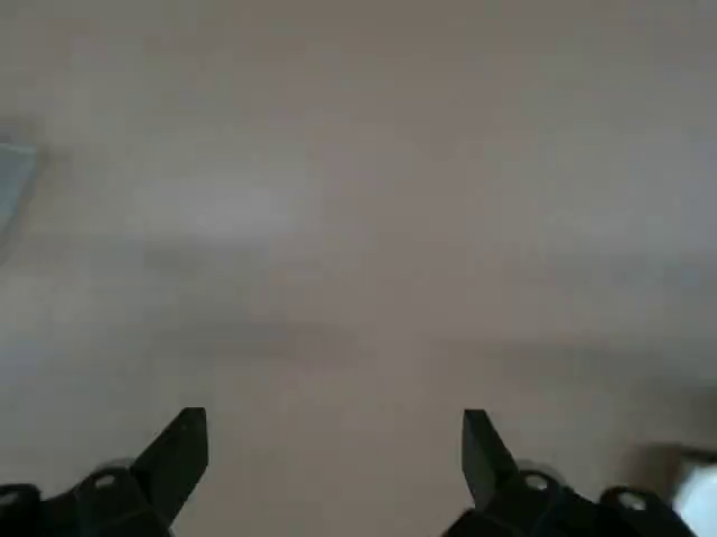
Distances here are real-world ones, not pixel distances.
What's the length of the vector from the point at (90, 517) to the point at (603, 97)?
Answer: 38.3cm
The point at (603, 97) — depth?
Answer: 32.5cm
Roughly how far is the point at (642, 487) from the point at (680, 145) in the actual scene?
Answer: 26.7cm
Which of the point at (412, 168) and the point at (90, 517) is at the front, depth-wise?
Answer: the point at (90, 517)
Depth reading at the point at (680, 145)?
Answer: 31.9cm
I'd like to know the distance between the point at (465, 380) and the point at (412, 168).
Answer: 18.1cm
